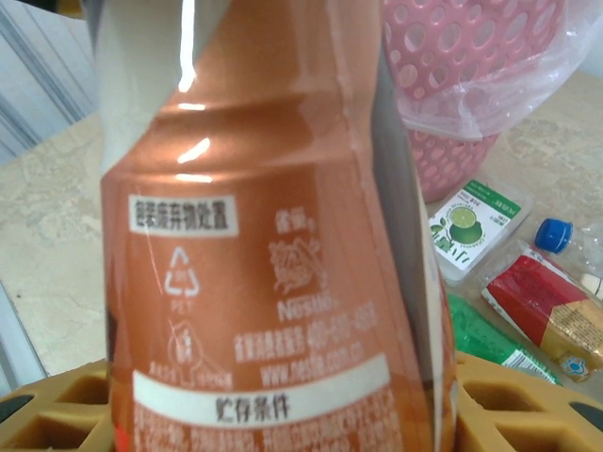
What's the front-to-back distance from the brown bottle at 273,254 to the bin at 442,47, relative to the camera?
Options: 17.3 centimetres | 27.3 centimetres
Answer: 17.3 centimetres
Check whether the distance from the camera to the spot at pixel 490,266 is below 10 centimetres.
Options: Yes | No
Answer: No
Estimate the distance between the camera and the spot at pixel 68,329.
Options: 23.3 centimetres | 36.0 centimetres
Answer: 36.0 centimetres
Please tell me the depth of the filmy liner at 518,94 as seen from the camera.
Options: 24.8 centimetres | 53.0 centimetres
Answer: 24.8 centimetres
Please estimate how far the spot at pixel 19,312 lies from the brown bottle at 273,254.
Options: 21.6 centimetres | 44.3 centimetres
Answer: 44.3 centimetres
